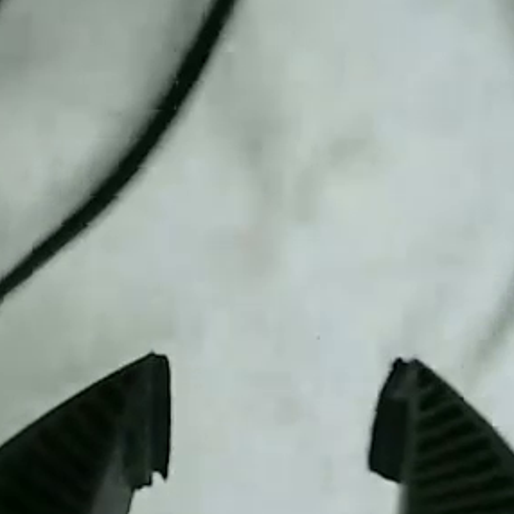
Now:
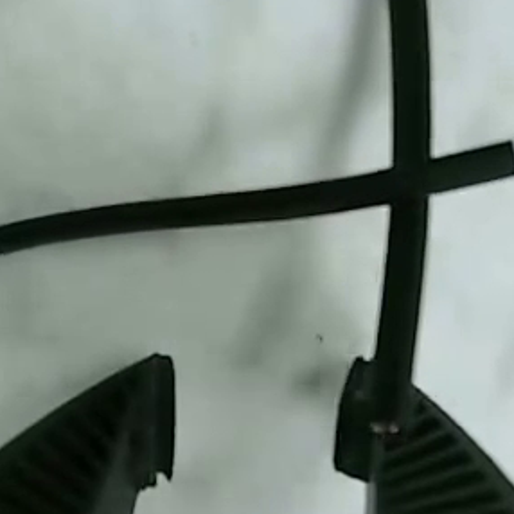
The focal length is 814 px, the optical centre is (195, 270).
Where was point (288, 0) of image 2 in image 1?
[478, 214]
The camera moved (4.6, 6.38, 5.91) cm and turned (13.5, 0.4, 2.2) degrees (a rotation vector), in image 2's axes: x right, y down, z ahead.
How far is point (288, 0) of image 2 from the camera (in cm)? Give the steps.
Match in image 1: (478, 214)
Lens distortion: small
With the camera's turn undone = (478, 214) rotated by (-13.5, -0.4, -2.2) degrees = (476, 396)
Disparity in y = 396 - 0 = 396 px
Pixels from centre = 396 - 270 = 126 px
Depth = (focal length × move down - pixels from centre × move ahead) / disparity = (814 × 6.38 - 126 × 5.91) / 396 = (5193.32 - 744.66) / 396 = 4448.66 / 396 = 11.2 cm
